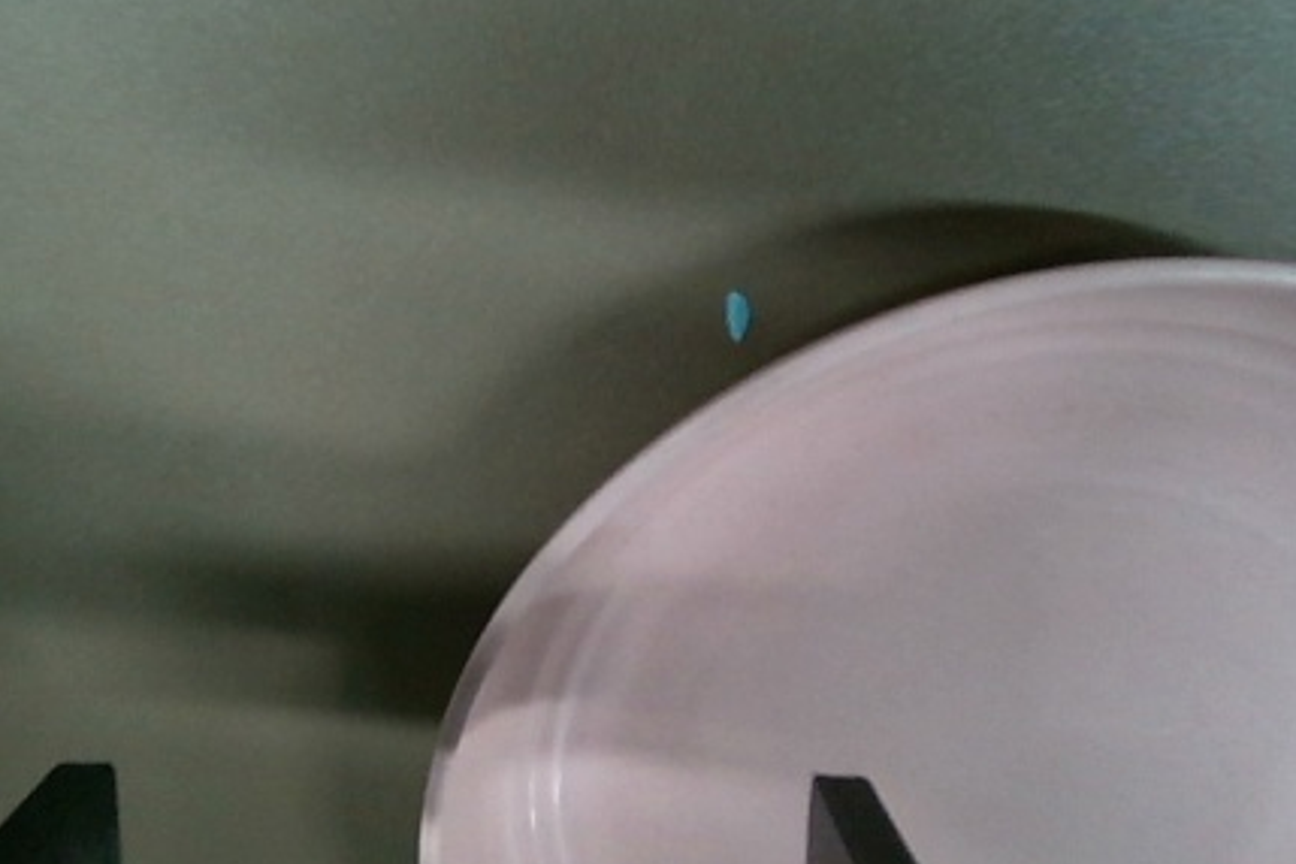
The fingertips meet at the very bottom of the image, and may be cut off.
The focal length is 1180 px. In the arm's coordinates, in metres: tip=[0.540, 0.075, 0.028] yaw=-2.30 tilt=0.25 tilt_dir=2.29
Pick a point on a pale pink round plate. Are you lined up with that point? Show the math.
Pale pink round plate: at (1104, 560)
Spot straight below the gripper: (474, 756)
Gap right in the image ≈ 0.099 m
Gap up in the image ≈ 0.026 m
Image right, in the arm's axes = (cos(yaw), sin(yaw)) = (cos(-2.30), sin(-2.30)) = (-0.666, -0.746)
Image up, in the arm's axes = (-sin(yaw), cos(yaw)) = (0.746, -0.666)
Move = gap right * image right + gap up * image up = 0.099 * (-0.666, -0.746) + 0.026 * (0.746, -0.666) = (-0.047, -0.091) m
Goal = tip + move = (0.540, 0.075) + (-0.047, -0.091) = (0.493, -0.016) m
Distance to move = sqrt((-0.047)^2 + (-0.091)^2) = 0.102 m
Lined up (within 0.02 m)? 0.102 >= 0.02, so no
